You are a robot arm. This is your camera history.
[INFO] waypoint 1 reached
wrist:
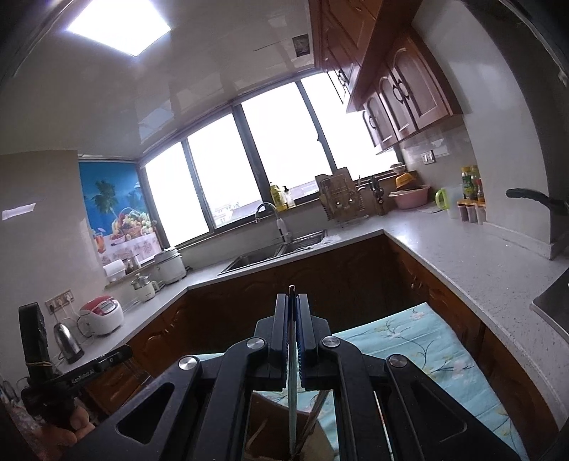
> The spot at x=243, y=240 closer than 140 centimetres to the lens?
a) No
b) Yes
a
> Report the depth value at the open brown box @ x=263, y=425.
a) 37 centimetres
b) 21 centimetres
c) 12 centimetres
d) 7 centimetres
b
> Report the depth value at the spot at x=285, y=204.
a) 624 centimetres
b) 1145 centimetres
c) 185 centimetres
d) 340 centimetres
c
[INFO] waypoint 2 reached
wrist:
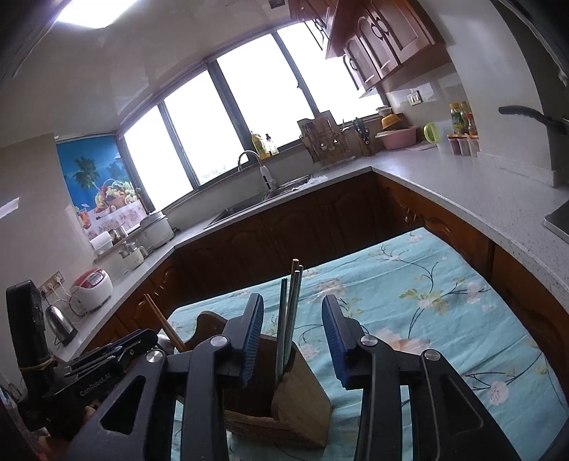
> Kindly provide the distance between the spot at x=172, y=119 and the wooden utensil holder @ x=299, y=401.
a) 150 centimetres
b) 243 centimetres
b
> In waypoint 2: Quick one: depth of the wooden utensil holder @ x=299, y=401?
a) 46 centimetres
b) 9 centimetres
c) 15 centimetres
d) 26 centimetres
c
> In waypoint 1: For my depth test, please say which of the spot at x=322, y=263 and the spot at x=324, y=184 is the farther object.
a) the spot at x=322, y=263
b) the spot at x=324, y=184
b
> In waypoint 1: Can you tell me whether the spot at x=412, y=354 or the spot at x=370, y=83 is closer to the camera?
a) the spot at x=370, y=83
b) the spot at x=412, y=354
b
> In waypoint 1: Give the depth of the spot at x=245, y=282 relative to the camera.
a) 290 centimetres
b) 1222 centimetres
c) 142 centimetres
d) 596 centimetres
c
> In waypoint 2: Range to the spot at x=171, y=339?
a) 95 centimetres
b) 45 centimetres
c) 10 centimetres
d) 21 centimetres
d
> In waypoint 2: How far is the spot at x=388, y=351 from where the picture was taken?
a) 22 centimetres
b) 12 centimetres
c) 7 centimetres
c
